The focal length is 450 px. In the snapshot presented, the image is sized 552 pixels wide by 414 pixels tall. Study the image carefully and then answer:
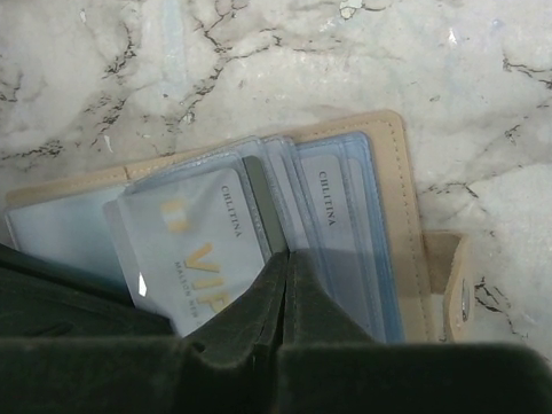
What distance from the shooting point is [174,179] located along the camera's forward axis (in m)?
0.158

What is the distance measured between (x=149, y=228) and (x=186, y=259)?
0.017 meters

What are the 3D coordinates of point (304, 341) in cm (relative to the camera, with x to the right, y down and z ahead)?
(0.5, 2.3, 7.8)

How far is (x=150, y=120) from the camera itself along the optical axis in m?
0.169

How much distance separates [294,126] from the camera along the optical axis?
0.152m

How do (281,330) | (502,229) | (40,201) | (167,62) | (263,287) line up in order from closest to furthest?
(281,330) → (263,287) → (502,229) → (167,62) → (40,201)

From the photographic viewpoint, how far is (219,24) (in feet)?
0.502

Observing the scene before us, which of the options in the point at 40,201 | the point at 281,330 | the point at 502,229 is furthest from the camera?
the point at 40,201

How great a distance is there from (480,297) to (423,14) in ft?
0.302

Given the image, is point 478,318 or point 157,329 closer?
point 478,318

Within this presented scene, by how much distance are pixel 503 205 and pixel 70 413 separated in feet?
0.445

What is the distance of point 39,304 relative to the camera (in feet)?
0.510

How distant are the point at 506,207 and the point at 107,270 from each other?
0.145 meters

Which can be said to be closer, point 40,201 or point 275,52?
point 275,52

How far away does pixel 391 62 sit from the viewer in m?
0.138

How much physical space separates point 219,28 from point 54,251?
0.107 metres

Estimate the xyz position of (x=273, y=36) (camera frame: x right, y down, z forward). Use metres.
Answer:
(-0.001, -0.056, 0.148)

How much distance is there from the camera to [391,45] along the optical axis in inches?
5.38

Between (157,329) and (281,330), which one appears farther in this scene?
(157,329)

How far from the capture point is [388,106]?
5.55 inches

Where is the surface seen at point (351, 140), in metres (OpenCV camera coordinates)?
(0.024, -0.021, 0.143)

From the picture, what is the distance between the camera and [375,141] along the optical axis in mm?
144

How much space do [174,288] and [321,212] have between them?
2.40 inches
